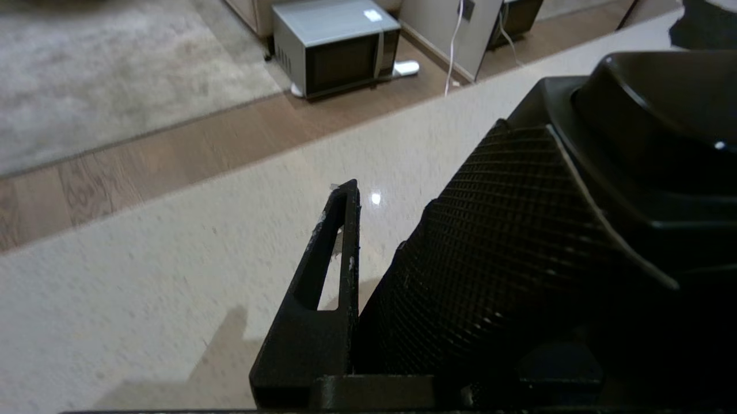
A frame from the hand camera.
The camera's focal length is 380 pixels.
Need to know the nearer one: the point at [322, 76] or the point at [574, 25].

The point at [322, 76]

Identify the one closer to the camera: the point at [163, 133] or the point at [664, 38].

The point at [664, 38]

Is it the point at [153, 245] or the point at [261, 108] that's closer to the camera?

The point at [153, 245]

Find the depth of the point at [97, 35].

1.62 meters

